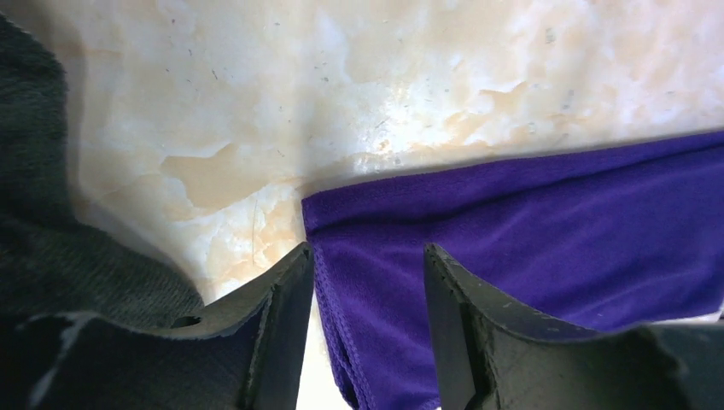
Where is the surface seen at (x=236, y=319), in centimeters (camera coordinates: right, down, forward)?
(-2.7, 2.3, 7.5)

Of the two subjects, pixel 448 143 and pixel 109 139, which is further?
pixel 448 143

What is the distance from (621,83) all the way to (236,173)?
0.218m

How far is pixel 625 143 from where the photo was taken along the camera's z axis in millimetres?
229

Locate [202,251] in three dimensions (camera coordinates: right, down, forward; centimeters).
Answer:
(-7.9, 2.2, 17.4)

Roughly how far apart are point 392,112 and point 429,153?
0.099 feet

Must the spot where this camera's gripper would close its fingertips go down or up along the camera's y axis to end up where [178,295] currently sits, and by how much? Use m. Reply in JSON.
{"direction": "down", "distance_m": 0.021}

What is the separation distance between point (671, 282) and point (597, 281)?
0.077 metres

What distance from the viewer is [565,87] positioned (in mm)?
200

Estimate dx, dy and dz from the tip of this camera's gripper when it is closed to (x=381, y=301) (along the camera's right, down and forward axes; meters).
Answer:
(0.007, 0.034, 0.054)

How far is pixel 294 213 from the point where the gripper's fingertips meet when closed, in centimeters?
5.0

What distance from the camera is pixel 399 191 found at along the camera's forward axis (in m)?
0.189

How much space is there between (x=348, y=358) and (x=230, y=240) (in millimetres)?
97

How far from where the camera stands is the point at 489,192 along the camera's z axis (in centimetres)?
20.5

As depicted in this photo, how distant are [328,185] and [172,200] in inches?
2.74

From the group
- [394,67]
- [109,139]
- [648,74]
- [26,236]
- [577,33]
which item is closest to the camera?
[26,236]

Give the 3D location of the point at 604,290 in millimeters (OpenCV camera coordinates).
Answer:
(165, 60, 255)

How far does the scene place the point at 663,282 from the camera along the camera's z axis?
0.273 meters

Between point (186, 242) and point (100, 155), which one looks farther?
point (186, 242)

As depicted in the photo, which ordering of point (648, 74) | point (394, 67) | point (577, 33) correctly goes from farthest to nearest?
1. point (648, 74)
2. point (577, 33)
3. point (394, 67)

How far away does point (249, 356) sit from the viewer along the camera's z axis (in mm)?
69

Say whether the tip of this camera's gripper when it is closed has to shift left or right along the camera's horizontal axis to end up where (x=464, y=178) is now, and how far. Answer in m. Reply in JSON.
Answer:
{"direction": "right", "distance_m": 0.052}

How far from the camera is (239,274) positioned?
0.185 meters

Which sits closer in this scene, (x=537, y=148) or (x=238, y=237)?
(x=238, y=237)

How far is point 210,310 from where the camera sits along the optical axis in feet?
0.270

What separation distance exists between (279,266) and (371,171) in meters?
0.084

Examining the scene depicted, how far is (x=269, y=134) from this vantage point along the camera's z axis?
0.163 m
